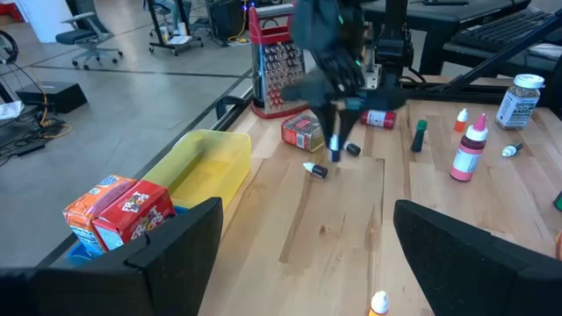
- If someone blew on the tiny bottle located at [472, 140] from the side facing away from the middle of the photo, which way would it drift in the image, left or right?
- left
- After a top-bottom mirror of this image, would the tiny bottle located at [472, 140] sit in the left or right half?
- right
